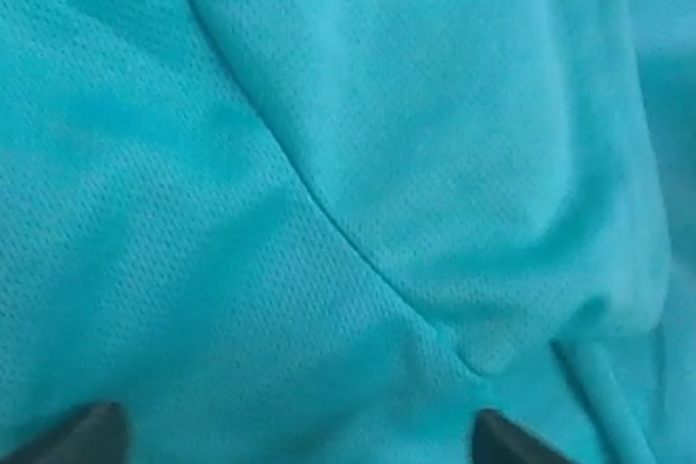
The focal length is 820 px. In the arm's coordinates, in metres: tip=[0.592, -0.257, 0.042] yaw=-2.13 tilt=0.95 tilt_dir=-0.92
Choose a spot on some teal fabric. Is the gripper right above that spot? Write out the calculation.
Teal fabric: at (258, 130)
Spot straight below the gripper: (262, 415)
Offset right in the picture ≈ -0.004 m
Offset up in the picture ≈ 0.054 m
Picture right, in the arm's axes = (cos(yaw), sin(yaw)) = (cos(-2.13), sin(-2.13)) = (-0.531, -0.848)
Picture up, in the arm's axes = (-sin(yaw), cos(yaw)) = (0.848, -0.531)
Move = offset right × picture right + offset up × picture up = -0.004 × (-0.531, -0.848) + 0.054 × (0.848, -0.531) = (0.048, -0.025) m
Target = tip + move = (0.592, -0.257) + (0.048, -0.025) = (0.640, -0.282) m
Length of the move = √(0.048² + (-0.025)²) = 0.054 m
Lined up (within 0.02 m)? 0.054 ≥ 0.02, so no
